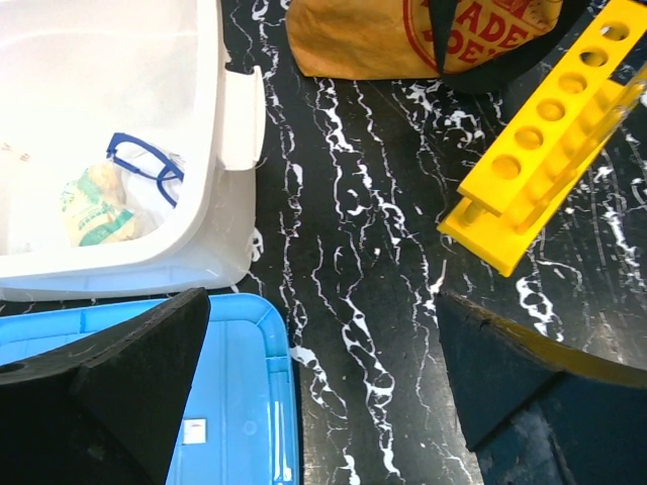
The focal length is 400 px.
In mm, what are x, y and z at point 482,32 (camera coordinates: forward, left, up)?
(359, -145, 197)

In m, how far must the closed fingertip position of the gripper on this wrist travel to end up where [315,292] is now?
0.235

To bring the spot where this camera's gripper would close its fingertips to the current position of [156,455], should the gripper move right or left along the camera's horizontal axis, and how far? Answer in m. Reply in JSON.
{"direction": "left", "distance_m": 0.043}

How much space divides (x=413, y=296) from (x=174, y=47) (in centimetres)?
30.9

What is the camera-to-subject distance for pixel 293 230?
40.5 cm

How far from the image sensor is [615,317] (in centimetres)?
34.3

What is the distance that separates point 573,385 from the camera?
0.067 metres

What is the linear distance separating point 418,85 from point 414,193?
5.25 inches

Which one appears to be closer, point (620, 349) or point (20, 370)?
point (20, 370)

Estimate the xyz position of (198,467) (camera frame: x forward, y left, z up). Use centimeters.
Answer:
(33.8, 10.9, -19.1)

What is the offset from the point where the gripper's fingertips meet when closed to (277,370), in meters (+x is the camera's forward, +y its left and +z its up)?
(0.206, 0.041, -0.093)

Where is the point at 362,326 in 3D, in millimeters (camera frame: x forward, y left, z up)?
(367, -35, -75)

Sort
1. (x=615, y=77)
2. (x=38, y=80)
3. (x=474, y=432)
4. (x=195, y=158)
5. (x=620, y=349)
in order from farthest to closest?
1. (x=615, y=77)
2. (x=38, y=80)
3. (x=620, y=349)
4. (x=195, y=158)
5. (x=474, y=432)

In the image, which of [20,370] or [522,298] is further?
[522,298]

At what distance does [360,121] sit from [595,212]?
0.252m

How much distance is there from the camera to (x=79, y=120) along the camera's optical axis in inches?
16.39

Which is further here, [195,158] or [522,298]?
[522,298]

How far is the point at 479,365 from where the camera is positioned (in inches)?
4.23

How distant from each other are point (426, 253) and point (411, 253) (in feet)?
0.044

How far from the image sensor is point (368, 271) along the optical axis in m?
0.382

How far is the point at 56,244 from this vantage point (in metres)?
0.423

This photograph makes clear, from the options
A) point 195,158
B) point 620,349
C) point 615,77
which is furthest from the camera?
point 615,77

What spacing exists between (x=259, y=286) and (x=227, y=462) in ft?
0.516

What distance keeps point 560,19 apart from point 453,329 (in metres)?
0.345

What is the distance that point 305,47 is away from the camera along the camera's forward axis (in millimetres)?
442

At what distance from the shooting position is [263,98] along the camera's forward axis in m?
0.285

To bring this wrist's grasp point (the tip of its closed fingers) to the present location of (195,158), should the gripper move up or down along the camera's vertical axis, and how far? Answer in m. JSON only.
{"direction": "up", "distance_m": 0.072}
